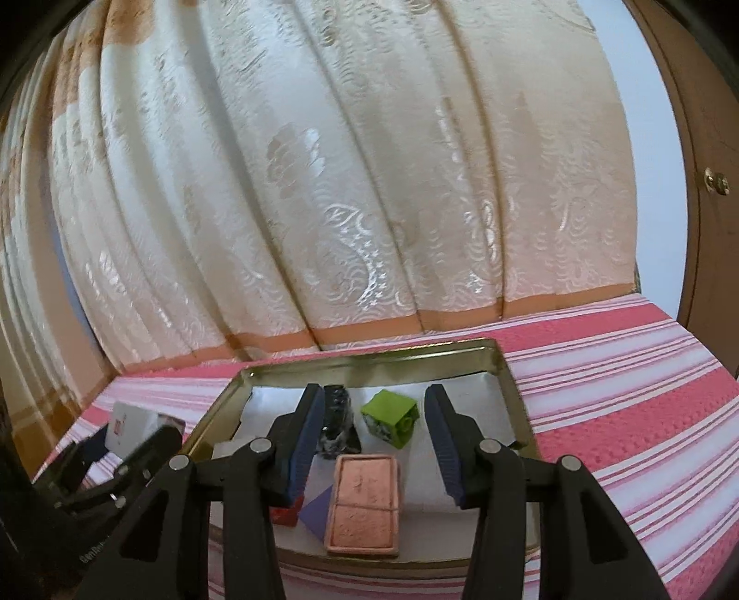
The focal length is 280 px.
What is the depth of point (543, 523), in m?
0.06
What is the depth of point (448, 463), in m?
0.08
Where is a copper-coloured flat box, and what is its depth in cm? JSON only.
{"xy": [365, 503], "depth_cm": 14.6}
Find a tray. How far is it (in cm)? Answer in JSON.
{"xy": [504, 365], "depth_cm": 22.0}
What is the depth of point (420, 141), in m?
0.27
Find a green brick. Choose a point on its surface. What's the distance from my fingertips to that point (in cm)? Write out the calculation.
Where the fingertips would meet: at (375, 396), depth ≈ 12.9 cm
Green brick: at (390, 416), depth ≈ 21.9 cm
Ahead = object depth - fingertip depth = 21.9 - 12.9 = 9.0 cm
Right of the fingertips ≈ 1.3 cm
Down from the fingertips ≈ 4.2 cm
Distance = √(ahead² + right² + down²) = √(9.0² + 1.3² + 4.2²) = 10.0 cm
